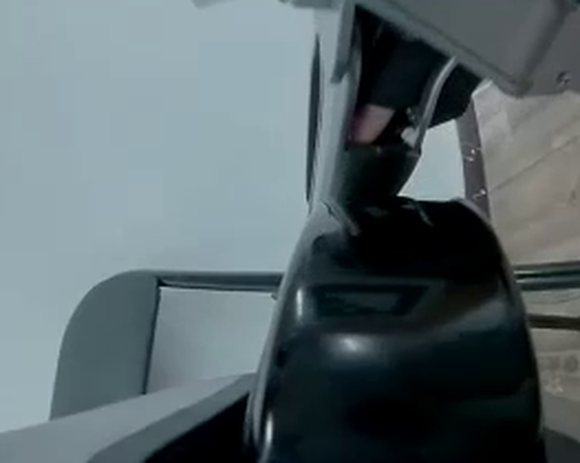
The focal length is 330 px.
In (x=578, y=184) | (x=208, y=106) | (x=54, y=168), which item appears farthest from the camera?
(x=208, y=106)

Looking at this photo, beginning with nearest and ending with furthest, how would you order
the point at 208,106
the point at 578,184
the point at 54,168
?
the point at 578,184, the point at 54,168, the point at 208,106

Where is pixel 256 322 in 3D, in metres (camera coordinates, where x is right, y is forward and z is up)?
(-0.063, 0.614, -0.170)

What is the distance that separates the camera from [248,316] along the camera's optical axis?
2.004 feet

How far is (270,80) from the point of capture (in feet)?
2.57

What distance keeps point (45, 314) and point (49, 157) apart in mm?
314

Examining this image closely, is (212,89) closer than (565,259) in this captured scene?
No

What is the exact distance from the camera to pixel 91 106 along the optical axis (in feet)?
2.21

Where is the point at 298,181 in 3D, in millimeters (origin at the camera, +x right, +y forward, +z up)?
(18, 716, 108)

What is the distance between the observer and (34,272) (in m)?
0.55

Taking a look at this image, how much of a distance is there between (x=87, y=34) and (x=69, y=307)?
677 millimetres

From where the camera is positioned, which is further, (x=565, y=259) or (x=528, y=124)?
(x=528, y=124)

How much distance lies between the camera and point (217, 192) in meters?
0.67

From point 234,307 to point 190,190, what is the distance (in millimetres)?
248

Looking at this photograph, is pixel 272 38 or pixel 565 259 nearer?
pixel 565 259

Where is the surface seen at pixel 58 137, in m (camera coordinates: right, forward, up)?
(-0.499, 0.638, 0.192)

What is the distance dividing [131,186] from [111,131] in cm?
14.3

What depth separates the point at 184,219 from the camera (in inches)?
25.36

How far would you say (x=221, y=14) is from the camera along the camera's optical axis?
2.692 ft

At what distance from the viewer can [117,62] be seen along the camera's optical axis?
72.2 cm

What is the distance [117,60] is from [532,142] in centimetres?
102.1

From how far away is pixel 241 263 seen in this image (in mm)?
641

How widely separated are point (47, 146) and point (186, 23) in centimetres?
47.1
